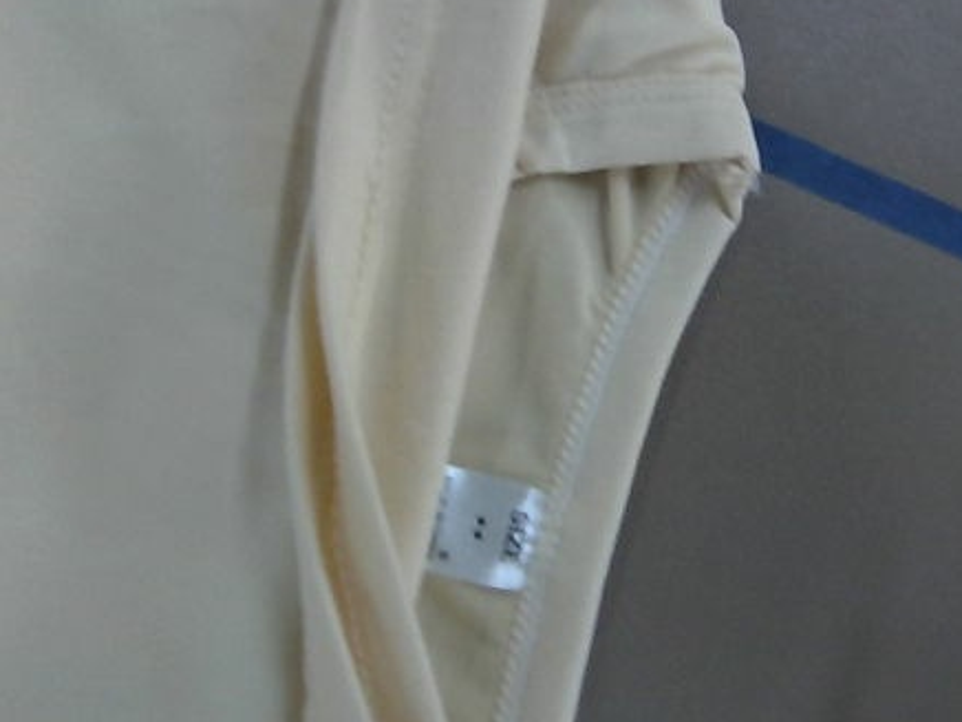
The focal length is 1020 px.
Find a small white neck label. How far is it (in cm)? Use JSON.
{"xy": [479, 528], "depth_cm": 20.2}
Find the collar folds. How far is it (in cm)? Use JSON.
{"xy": [435, 142], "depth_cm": 20.1}
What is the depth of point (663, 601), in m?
0.209
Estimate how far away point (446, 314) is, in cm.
19.8
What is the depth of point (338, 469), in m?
0.193
